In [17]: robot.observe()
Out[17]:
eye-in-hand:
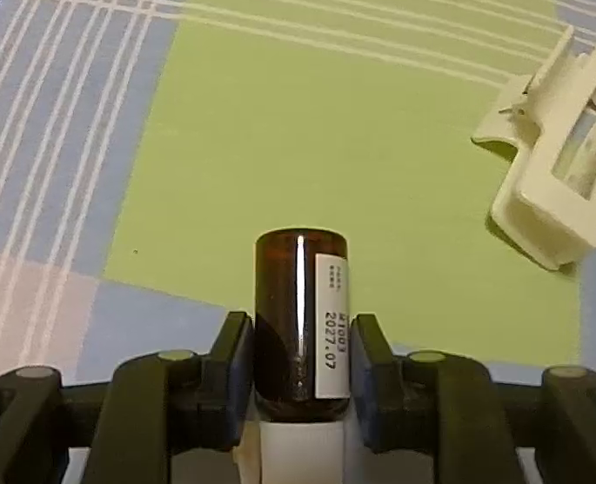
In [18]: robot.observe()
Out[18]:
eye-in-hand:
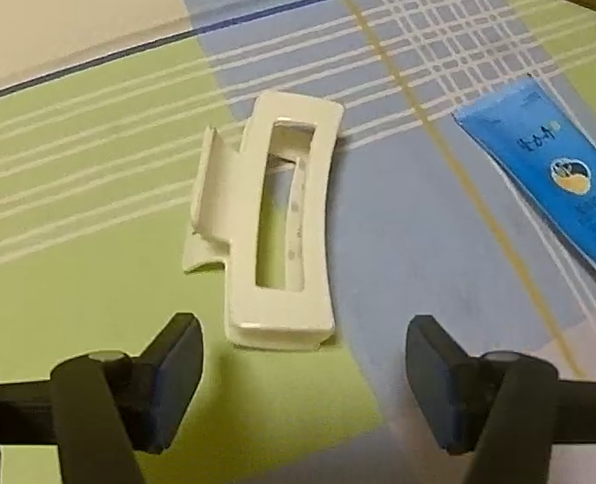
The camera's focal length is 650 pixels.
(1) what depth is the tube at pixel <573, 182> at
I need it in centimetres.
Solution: 24.2 centimeters
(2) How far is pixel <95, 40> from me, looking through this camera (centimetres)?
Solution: 26.2 centimeters
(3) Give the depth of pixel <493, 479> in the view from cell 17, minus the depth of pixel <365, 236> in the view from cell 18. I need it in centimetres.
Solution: -16.7 centimeters
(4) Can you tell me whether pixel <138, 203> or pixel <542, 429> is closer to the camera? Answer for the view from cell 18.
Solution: pixel <542, 429>
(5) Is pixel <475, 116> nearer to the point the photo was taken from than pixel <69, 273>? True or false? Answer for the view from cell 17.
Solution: false
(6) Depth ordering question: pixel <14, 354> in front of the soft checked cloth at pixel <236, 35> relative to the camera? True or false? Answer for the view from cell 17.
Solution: true
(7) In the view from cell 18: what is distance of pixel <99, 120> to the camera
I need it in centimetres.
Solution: 24.7 centimeters
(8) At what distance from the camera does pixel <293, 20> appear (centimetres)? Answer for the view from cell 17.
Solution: 22.7 centimeters
